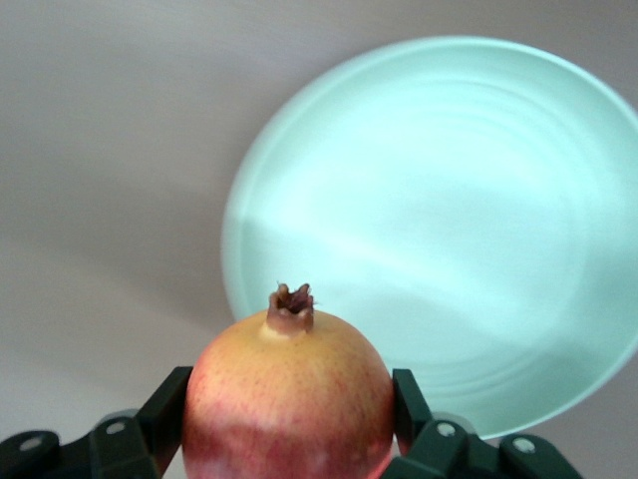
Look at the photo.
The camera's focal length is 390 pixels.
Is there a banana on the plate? No, there is no banana on the plate.
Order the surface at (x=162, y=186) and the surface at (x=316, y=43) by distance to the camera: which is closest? the surface at (x=316, y=43)
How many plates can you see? One plate
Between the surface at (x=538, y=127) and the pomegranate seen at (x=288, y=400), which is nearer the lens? the pomegranate seen at (x=288, y=400)
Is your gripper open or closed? Open, around a fruit
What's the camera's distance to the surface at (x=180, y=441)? ~137 mm
